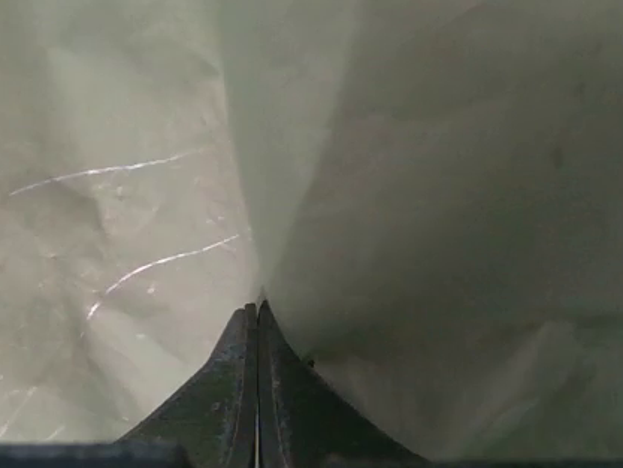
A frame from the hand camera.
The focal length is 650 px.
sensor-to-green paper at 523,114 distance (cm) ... 12
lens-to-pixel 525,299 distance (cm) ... 12
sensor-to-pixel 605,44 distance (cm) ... 11
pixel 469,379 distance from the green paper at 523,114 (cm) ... 5
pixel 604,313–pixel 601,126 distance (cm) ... 3
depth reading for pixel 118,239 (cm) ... 16
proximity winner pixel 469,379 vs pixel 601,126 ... pixel 601,126
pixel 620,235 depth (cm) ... 11
